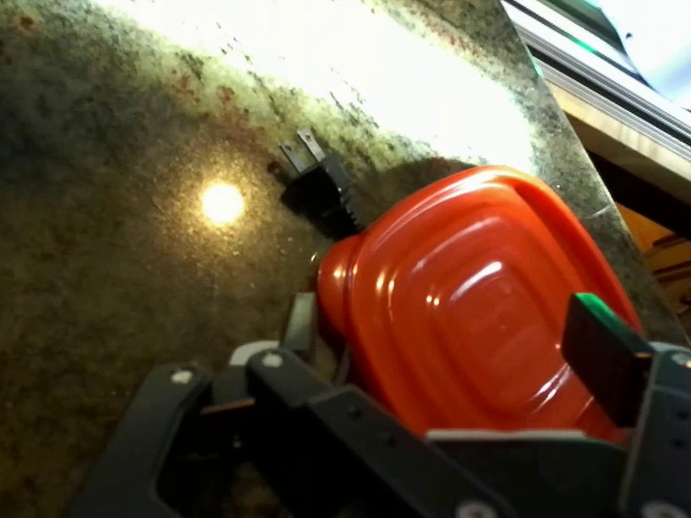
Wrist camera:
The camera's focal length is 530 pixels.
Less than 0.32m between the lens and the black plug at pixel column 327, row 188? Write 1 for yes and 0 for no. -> 1
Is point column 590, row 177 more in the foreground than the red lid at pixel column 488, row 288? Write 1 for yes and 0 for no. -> 0
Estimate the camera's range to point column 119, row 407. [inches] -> 7.7
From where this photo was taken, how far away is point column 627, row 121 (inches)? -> 20.6
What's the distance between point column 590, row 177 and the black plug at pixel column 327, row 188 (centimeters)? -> 18.3
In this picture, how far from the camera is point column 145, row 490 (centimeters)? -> 8.1
